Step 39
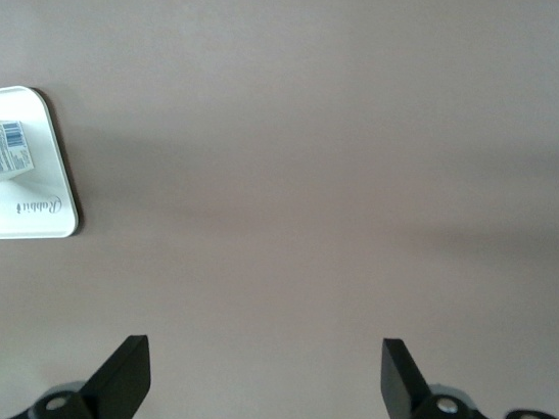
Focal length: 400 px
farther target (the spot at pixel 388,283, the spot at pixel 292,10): The spot at pixel 388,283
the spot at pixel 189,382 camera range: 65.2 cm
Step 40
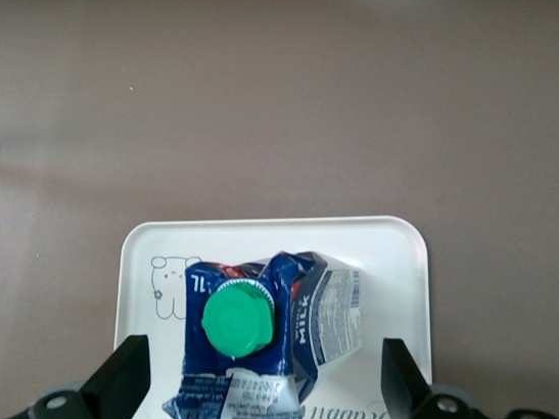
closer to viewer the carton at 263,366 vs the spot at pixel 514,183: The carton at 263,366
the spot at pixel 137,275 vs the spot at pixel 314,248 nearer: The spot at pixel 314,248
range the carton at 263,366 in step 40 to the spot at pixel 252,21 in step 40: 38.4 cm
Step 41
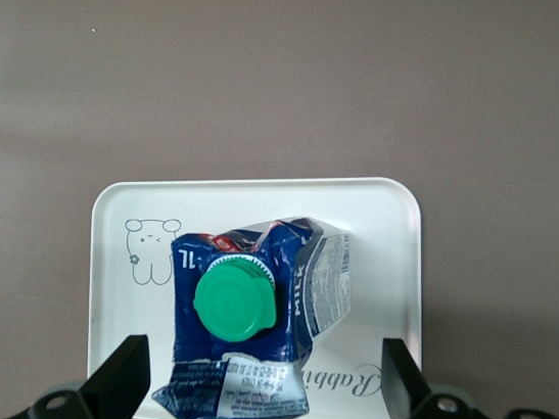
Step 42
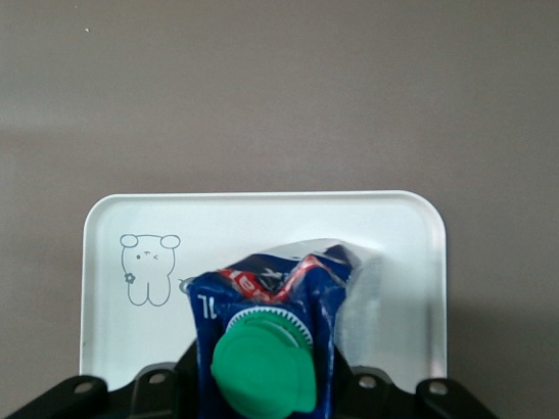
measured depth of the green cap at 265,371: 11.7 cm
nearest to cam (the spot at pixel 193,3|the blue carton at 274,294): The blue carton at 274,294
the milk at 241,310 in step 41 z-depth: 15.3 cm
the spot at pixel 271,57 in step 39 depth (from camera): 45.4 cm
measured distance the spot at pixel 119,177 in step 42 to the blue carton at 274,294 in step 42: 29.2 cm
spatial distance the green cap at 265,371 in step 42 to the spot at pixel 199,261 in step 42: 23.7 cm
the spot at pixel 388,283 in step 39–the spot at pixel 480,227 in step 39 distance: 13.1 cm
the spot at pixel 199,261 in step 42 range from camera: 34.4 cm
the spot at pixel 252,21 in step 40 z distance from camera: 43.7 cm
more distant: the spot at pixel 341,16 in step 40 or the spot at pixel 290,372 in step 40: The spot at pixel 341,16 in step 40
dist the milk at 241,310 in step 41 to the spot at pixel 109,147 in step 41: 31.8 cm
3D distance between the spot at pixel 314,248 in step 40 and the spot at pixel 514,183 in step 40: 18.3 cm
